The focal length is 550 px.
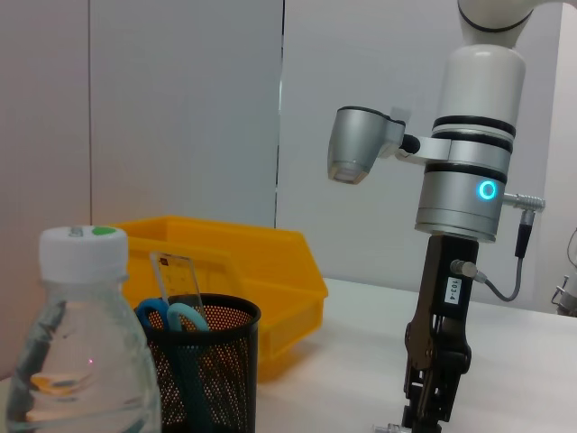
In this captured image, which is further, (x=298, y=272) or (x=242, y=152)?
(x=242, y=152)

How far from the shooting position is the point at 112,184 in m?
0.584

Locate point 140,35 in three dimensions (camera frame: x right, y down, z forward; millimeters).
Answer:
(-154, -199, 601)

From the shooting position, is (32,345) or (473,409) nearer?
(32,345)

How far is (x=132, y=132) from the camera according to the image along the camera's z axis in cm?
60.3

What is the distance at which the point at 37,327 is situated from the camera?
0.210 m

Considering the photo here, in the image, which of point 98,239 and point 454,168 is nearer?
point 98,239

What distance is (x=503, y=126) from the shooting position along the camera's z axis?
36.6 centimetres

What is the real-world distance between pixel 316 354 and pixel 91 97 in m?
0.344

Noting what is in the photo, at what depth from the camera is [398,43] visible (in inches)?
32.20

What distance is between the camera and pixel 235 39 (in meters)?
0.769

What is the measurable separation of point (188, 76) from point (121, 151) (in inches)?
5.91

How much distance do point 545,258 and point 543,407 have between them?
2136 millimetres

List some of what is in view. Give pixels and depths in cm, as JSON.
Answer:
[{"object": "ruler", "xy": [176, 275], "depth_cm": 31.9}]

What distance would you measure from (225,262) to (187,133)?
277mm

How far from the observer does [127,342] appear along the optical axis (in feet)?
0.696

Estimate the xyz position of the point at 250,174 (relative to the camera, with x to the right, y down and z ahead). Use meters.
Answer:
(-0.049, -0.068, 0.843)

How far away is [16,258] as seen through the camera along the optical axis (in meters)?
0.489
